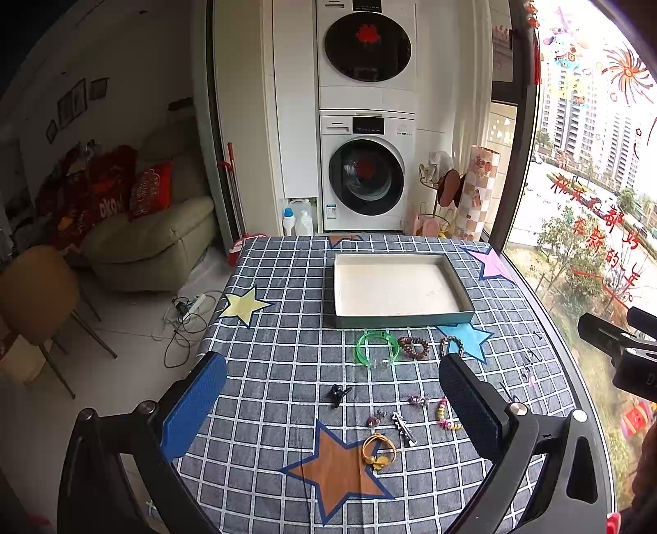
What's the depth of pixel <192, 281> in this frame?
1.45 metres

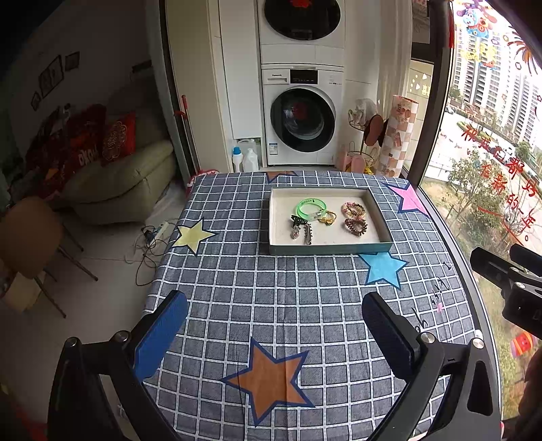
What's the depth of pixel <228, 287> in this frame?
0.41 metres

